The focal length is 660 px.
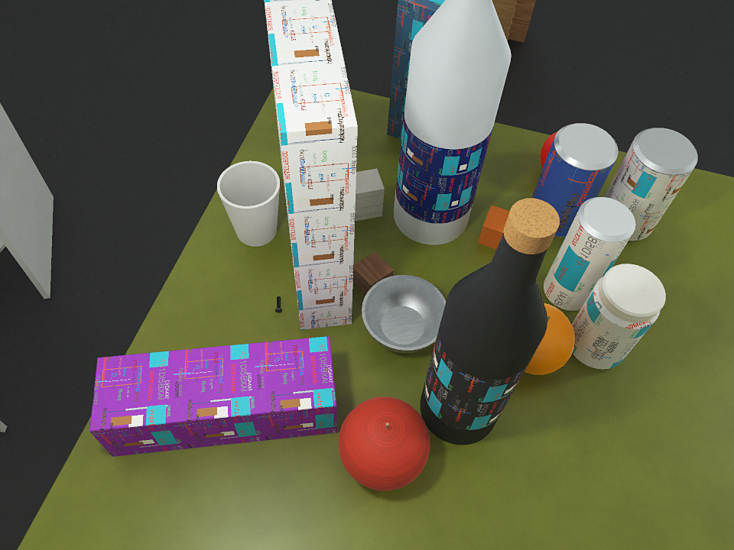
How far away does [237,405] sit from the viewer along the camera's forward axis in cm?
56.8

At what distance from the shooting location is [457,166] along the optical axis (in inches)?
25.33

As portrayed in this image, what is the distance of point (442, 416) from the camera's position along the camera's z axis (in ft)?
1.929

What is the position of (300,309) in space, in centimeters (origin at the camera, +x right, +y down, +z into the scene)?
(-6.5, 3.4, 65.1)

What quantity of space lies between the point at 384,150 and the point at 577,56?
1.739 metres

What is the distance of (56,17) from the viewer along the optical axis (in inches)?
91.06

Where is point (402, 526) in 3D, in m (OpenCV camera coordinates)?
(0.031, 0.223, 0.584)

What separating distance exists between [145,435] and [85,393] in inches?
43.47

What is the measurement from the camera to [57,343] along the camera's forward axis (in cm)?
163.1

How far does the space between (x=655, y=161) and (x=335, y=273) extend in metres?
0.346

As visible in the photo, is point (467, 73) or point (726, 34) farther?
point (726, 34)

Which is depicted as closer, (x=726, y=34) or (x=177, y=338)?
(x=177, y=338)

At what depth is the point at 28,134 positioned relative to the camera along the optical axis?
6.584ft

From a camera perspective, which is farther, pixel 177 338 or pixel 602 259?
pixel 177 338

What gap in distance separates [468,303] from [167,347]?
1.139ft

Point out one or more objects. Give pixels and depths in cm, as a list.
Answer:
- jar [617, 315]: 59.2 cm
- can [652, 176]: 67.3 cm

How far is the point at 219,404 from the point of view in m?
0.567

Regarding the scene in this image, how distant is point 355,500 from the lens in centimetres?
59.4
